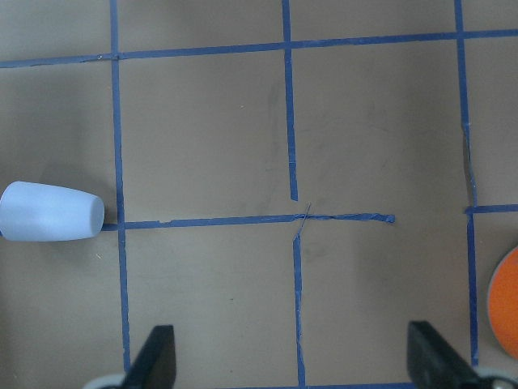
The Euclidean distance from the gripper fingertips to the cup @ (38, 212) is 41.1 centimeters.
